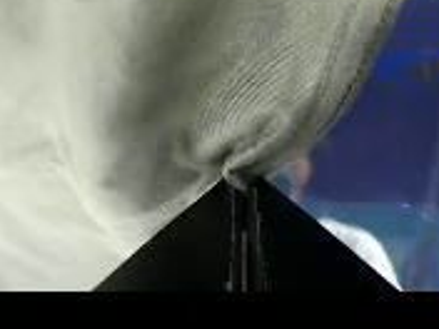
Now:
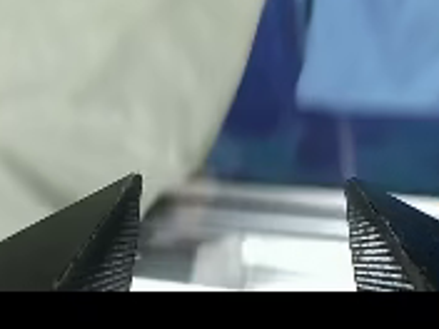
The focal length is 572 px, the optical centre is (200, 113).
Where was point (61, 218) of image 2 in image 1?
on the gripper
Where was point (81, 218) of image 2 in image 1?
on the gripper
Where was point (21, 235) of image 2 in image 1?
on the gripper
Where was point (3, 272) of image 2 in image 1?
on the gripper
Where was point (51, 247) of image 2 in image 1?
on the gripper
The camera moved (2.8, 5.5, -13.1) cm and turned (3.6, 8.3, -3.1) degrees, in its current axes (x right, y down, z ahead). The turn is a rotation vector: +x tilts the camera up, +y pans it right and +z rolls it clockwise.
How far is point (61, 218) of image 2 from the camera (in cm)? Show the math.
In image 1: it moves with the camera, so can't triangulate
Depth by eye ≈ 13.6 cm
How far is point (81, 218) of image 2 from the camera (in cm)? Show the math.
In image 1: it moves with the camera, so can't triangulate
Depth by eye ≈ 13.5 cm
